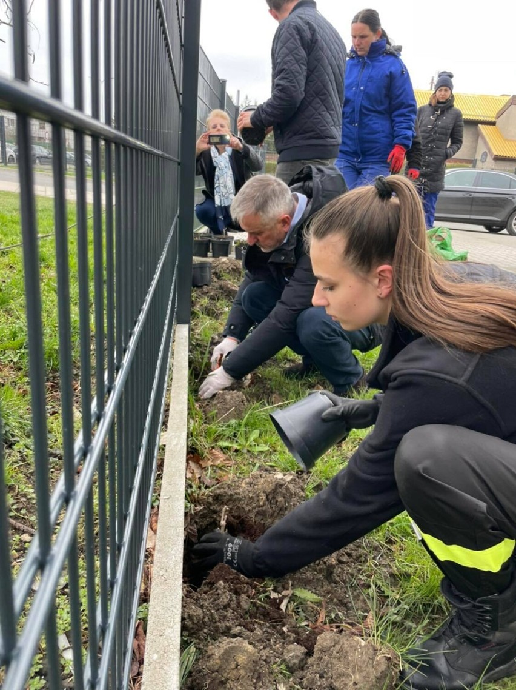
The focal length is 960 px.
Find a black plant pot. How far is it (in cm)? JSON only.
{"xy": [308, 428], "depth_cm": 271.8}
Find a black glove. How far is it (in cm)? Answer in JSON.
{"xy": [352, 410], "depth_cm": 270.4}
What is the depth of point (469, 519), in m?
2.30
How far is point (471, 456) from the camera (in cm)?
230.3
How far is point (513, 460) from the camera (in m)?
2.30
